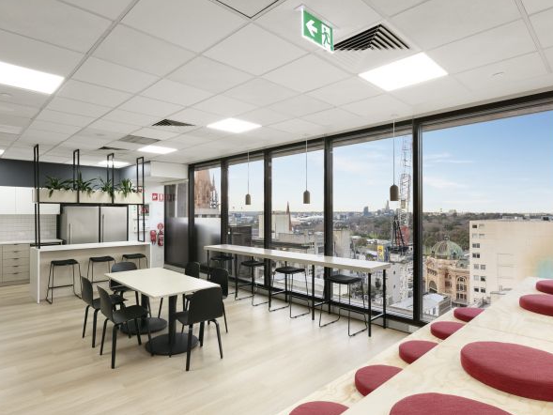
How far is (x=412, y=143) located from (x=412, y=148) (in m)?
0.08

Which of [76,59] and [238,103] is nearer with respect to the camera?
[76,59]

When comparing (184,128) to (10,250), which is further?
(10,250)

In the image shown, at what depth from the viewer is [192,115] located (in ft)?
14.6

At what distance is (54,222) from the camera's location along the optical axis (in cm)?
845

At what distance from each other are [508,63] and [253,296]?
4.99 m

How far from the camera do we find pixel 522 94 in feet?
12.4

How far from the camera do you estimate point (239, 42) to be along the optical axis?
2.58 meters

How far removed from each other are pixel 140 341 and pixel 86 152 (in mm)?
4631

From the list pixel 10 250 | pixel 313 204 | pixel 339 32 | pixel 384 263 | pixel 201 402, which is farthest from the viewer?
pixel 10 250

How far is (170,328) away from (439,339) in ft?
9.39

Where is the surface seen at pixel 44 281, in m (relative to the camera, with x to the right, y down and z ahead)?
(-4.30, 1.37, 6.15)

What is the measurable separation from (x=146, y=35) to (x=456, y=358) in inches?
107

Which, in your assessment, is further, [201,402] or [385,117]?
[385,117]

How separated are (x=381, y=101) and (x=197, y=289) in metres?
3.01

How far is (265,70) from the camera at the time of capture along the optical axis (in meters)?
3.09

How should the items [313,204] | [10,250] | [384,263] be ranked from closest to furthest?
[384,263] < [313,204] < [10,250]

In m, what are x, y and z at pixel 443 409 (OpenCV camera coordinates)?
(0.42, 0.51, 0.86)

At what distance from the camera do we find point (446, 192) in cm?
448

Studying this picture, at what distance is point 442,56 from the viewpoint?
2.85m

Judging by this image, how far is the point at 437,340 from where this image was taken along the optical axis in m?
2.31

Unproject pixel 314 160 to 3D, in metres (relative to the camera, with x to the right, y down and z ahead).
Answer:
(0.66, -0.84, 6.04)

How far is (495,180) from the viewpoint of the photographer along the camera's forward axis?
4123mm
